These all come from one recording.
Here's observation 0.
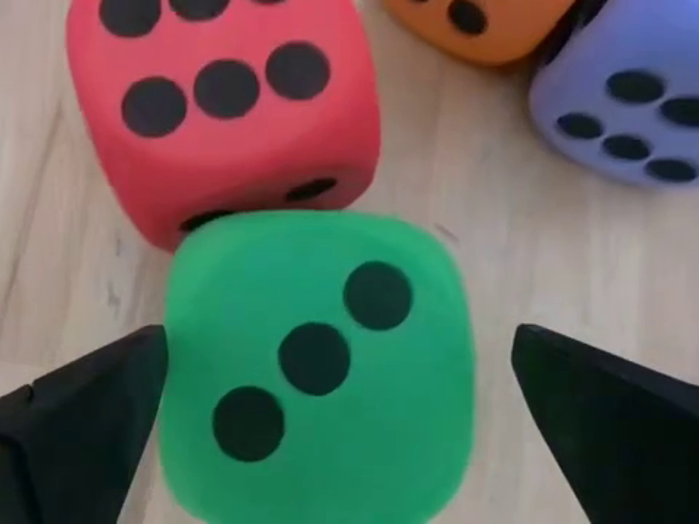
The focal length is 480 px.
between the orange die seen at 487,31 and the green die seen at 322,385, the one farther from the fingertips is the orange die.
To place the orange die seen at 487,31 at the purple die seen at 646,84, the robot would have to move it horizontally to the right in the image.
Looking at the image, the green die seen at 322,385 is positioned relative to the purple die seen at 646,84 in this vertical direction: down.
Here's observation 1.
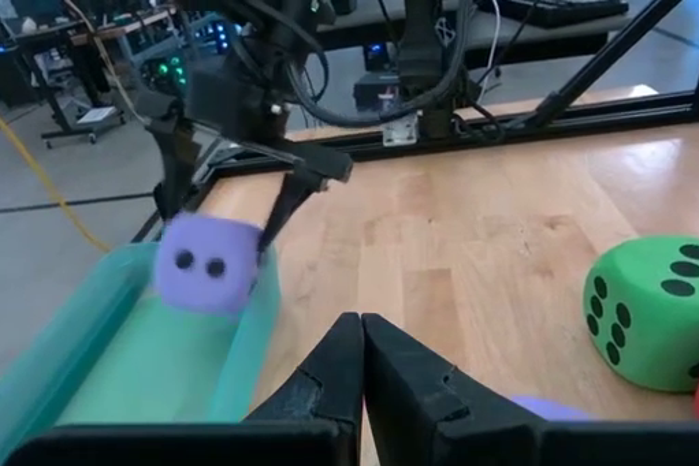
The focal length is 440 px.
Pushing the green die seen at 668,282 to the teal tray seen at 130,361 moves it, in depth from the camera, farther
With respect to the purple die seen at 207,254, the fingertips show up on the right side of the frame.
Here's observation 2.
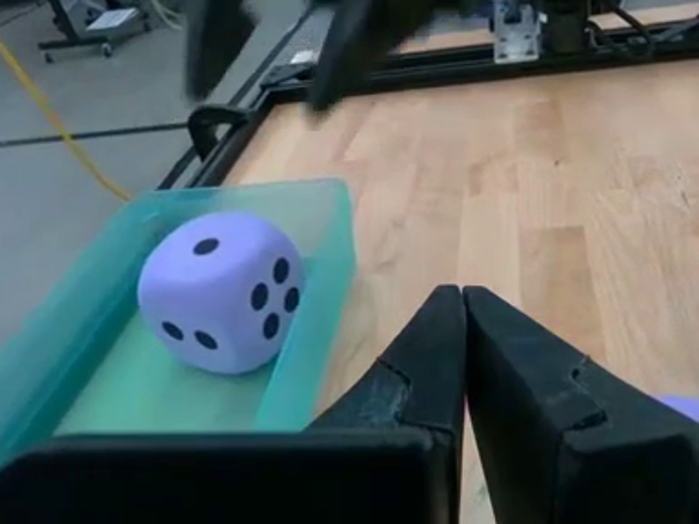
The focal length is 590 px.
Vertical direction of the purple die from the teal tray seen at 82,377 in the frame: up
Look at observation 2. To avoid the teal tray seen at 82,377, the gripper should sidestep right.
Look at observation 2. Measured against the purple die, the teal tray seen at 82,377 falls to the left in the image.
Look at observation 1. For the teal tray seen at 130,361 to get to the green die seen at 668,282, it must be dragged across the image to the right.
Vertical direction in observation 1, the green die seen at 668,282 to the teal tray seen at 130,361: down.
